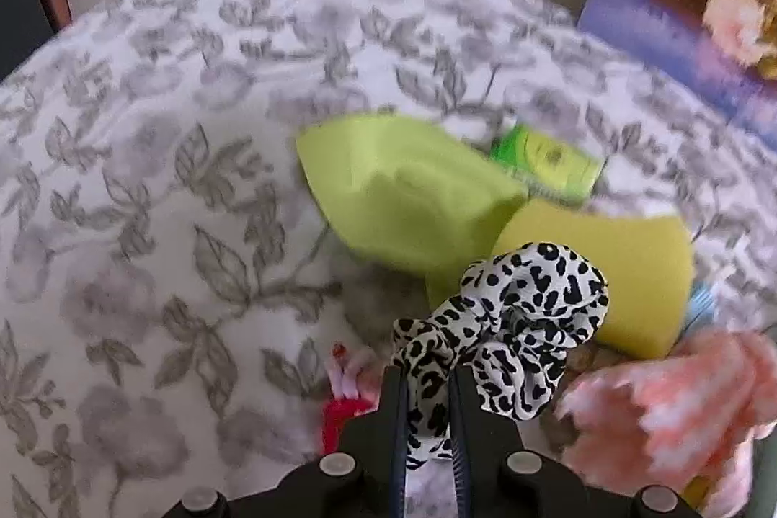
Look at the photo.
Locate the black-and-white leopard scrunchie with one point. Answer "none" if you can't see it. (x=517, y=317)
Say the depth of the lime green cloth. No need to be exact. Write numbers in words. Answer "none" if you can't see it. two hundred forty-nine millimetres
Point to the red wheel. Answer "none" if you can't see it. none
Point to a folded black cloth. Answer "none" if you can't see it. none
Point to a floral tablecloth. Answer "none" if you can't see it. (x=99, y=240)
